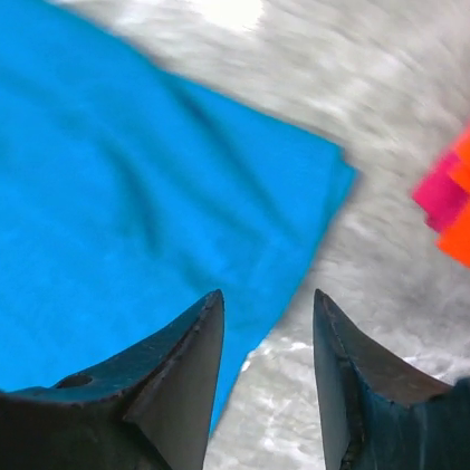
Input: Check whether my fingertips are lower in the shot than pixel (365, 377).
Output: no
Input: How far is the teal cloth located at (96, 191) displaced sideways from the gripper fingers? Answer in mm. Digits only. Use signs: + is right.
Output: -79
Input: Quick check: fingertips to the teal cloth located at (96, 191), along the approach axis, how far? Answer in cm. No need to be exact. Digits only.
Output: 6
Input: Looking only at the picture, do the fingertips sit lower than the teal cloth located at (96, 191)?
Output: yes
